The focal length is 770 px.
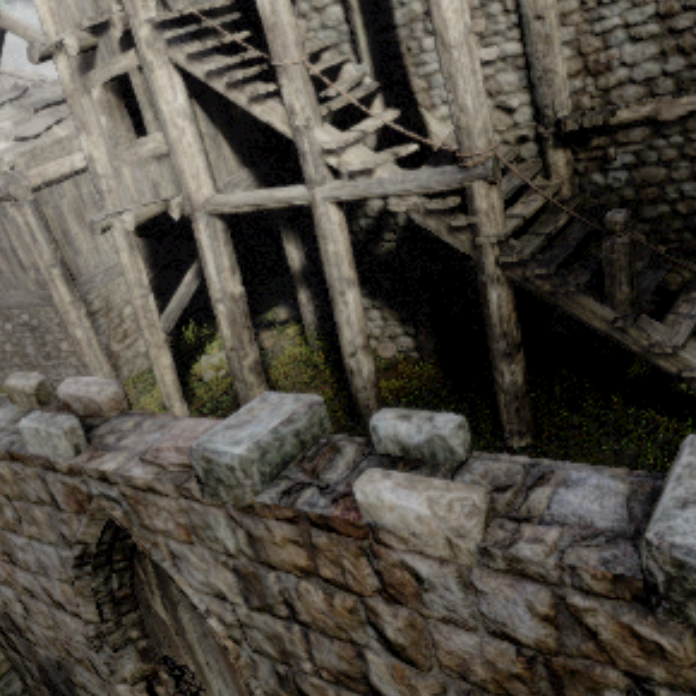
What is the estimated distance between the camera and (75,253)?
16800 mm

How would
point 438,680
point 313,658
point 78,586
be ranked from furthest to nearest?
point 78,586
point 313,658
point 438,680

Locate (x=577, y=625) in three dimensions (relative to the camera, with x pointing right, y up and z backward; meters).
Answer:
(0.99, -1.22, -3.40)

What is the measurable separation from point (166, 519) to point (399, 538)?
6.14 feet

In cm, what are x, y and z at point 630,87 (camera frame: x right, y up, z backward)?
(353, 328, -1023)

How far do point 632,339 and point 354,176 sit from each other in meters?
4.03

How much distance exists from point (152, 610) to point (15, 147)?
13094 millimetres

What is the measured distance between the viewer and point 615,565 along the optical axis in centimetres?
321

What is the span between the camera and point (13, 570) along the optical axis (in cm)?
687

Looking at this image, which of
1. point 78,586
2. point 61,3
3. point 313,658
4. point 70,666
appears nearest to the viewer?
point 313,658

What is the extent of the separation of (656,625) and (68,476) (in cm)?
398

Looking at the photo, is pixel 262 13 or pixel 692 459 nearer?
pixel 692 459

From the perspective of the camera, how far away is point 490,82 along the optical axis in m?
11.1

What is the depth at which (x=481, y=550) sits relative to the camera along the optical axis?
11.5ft

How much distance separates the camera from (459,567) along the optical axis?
11.9 ft

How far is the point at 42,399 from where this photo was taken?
6389 mm

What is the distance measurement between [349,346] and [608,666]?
27.2ft

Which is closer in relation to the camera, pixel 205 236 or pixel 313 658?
pixel 313 658

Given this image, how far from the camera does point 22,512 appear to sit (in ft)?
20.2

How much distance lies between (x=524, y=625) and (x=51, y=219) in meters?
15.3

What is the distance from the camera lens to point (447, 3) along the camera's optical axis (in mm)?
8680

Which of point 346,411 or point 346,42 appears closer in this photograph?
point 346,42

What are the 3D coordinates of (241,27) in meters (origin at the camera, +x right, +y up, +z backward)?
(-1.78, 5.17, -12.59)
